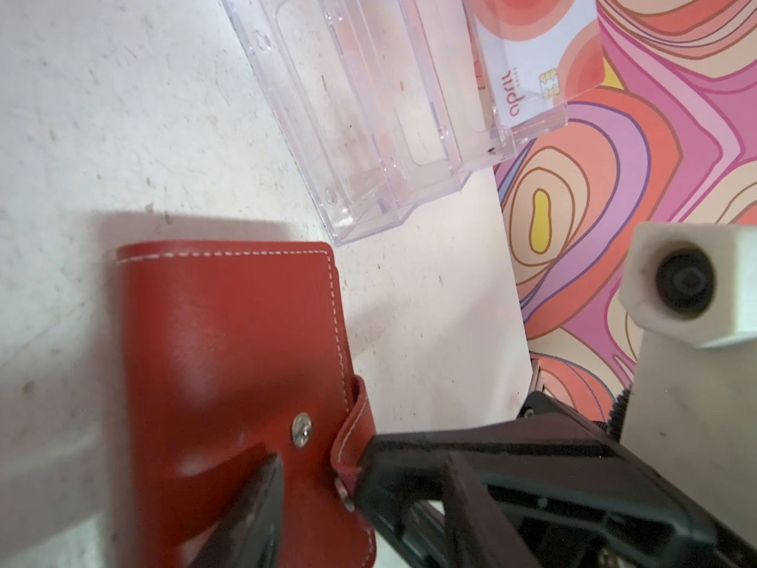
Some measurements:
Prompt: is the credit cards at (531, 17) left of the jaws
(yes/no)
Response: No

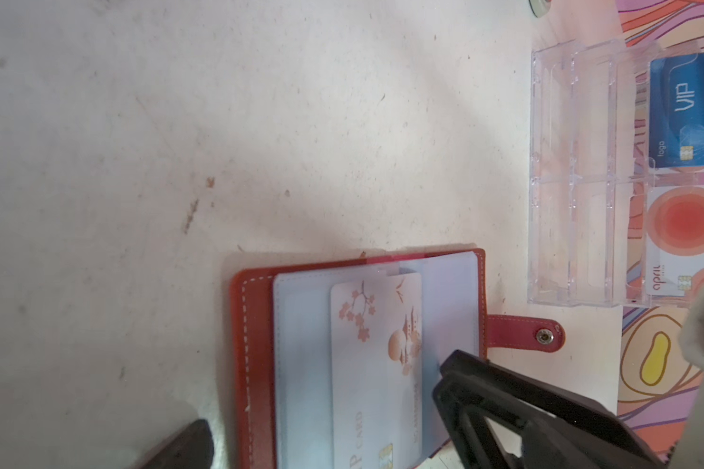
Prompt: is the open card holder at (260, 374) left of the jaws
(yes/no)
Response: Yes

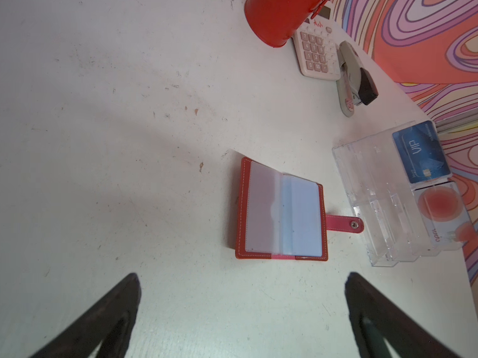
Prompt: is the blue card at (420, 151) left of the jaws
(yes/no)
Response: No

